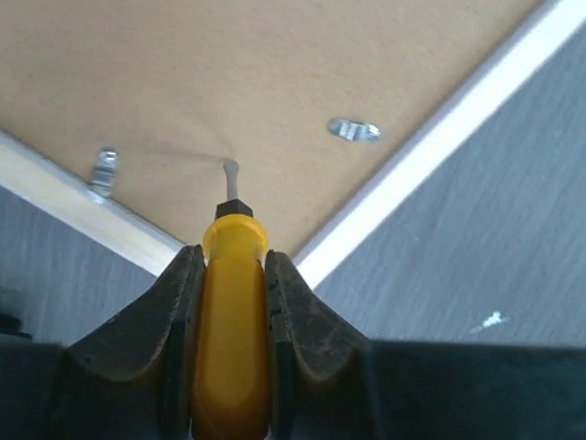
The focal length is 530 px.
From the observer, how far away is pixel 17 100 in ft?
0.624

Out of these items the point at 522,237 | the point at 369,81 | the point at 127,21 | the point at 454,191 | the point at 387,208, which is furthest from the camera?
the point at 522,237

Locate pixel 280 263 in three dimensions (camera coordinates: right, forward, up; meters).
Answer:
(-0.003, 0.124, -0.010)

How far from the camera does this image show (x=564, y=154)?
264 millimetres

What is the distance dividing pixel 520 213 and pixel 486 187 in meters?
0.026

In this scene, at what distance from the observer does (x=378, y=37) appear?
8.17 inches

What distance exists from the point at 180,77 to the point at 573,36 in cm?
16.8

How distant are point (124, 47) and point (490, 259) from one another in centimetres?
20.9

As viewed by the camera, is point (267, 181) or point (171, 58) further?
point (267, 181)

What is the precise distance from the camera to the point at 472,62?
221 mm

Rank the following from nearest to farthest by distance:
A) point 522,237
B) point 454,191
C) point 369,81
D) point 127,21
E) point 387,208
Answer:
point 127,21
point 369,81
point 387,208
point 454,191
point 522,237

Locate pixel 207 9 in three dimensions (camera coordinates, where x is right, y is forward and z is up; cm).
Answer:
(-3.1, 18.8, 7.7)

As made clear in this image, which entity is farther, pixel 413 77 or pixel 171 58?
pixel 413 77

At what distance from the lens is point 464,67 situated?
222 mm

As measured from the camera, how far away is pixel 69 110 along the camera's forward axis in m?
0.196

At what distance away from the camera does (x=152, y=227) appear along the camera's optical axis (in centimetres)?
22.8

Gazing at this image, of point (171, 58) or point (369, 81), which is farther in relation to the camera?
point (369, 81)

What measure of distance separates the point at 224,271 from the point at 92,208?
0.118 m

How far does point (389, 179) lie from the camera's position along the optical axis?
0.232 metres

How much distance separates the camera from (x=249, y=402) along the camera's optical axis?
46 mm

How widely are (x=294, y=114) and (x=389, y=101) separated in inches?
1.57

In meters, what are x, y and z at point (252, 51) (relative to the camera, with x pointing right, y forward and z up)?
(-0.016, 0.200, 0.065)
